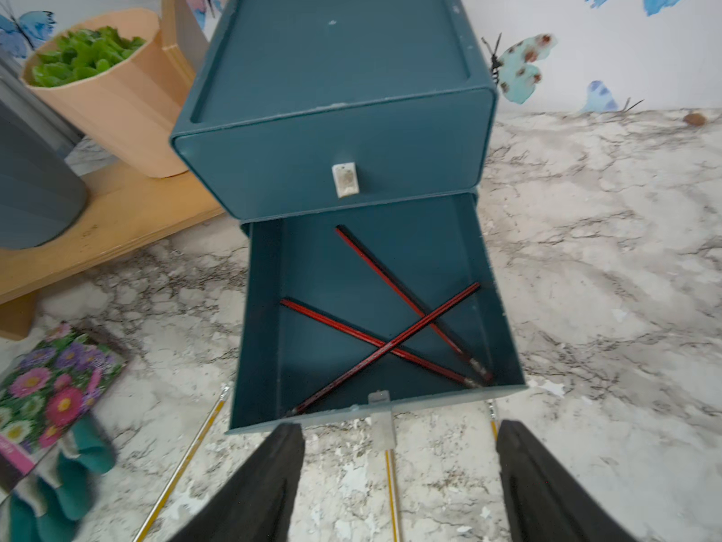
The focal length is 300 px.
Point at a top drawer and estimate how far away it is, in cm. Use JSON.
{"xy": [326, 83], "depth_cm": 18.2}
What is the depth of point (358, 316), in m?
0.265
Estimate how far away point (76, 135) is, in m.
0.604
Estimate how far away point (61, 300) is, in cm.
40.5
